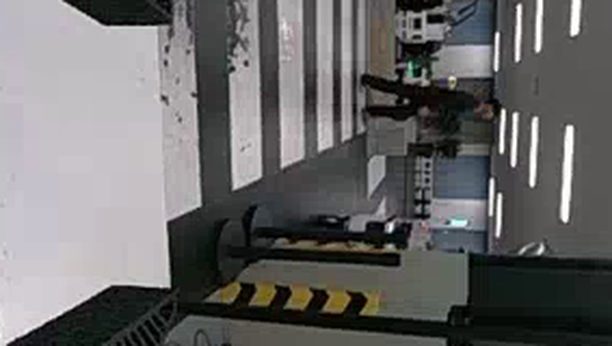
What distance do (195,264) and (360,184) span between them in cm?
408.6

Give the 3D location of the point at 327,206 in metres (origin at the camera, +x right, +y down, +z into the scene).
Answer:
(0.213, 0.311, 4.426)

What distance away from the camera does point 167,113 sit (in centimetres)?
190.7

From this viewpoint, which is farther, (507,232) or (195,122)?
(507,232)

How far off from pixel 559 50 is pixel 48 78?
23.483 feet

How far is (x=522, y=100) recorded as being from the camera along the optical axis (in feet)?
29.542

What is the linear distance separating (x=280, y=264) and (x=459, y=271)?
99.5cm

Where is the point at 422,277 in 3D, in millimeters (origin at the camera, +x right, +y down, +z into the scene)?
(627, 560, 2485)

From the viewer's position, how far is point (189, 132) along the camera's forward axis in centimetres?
206.5

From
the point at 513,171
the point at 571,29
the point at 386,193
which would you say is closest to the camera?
the point at 571,29

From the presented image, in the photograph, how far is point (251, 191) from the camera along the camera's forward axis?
2.739 metres

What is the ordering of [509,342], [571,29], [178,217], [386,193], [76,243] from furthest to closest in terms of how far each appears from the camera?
[386,193]
[571,29]
[178,217]
[509,342]
[76,243]

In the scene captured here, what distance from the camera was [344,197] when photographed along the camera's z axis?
520.5cm

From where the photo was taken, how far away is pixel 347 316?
145.2 cm

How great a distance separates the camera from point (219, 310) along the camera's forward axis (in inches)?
61.85

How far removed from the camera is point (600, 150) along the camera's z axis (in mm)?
4560

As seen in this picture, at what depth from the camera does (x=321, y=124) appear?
4135 millimetres

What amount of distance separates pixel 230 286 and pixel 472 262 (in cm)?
135.7

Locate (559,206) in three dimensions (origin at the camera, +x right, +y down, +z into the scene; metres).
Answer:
(3.455, 0.462, 6.121)

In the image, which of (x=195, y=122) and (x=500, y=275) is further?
(x=195, y=122)

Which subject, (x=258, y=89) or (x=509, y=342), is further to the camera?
(x=258, y=89)

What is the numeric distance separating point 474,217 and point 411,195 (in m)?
1.880

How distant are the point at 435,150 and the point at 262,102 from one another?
10.892 metres
